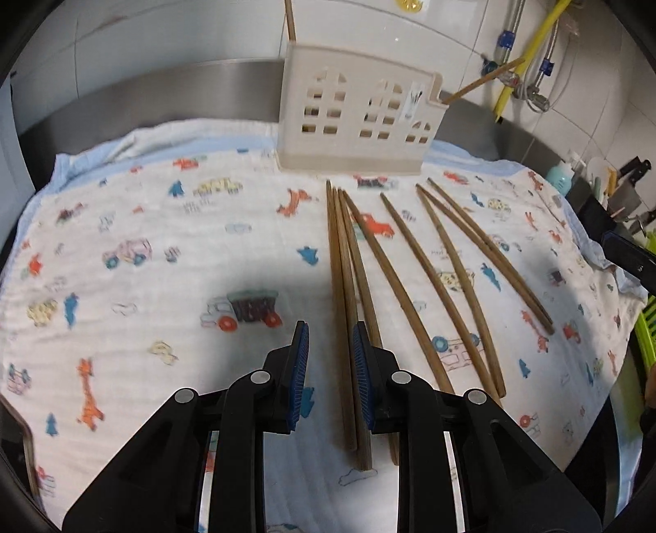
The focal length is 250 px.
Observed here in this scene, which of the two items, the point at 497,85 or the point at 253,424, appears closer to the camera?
the point at 253,424

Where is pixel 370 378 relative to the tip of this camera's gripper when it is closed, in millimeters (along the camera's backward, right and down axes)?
(52, 14, 3)

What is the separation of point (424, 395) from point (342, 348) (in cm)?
8.7

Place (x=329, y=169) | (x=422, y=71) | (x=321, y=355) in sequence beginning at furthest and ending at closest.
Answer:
(x=329, y=169)
(x=422, y=71)
(x=321, y=355)

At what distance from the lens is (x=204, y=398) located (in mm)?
70

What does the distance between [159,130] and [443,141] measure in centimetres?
48.0

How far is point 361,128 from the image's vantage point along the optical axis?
236mm

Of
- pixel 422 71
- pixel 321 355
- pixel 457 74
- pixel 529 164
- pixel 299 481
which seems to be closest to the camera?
pixel 299 481

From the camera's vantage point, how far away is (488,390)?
14.0cm

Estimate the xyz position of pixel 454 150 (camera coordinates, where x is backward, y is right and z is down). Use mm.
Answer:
(-420, 246, -226)

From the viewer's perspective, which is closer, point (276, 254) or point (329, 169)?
point (276, 254)

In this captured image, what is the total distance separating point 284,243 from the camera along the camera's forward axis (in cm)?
19.6

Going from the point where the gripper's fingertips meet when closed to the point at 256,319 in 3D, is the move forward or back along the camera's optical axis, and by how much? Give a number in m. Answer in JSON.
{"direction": "forward", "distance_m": 0.022}

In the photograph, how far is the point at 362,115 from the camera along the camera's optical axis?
22.4 cm

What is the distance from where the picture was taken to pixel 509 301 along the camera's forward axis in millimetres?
199

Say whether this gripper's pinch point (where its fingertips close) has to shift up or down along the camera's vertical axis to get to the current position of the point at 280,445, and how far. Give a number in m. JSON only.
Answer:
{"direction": "down", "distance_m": 0.061}

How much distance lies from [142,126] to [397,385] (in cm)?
40.8

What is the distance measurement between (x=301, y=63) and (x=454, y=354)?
0.268 metres

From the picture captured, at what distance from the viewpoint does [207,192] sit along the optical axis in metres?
0.220

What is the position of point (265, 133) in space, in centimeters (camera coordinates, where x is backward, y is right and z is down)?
(-30.5, -9.0, -18.1)

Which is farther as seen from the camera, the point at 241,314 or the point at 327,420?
the point at 241,314

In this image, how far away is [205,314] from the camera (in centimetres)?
14.6

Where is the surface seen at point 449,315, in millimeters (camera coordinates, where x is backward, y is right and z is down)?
(-180, 92, 39)

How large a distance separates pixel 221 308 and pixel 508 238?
33.2 centimetres

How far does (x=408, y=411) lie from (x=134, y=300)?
179 mm

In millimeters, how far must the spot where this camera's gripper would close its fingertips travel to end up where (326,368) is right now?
28

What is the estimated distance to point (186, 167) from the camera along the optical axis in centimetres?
24.1
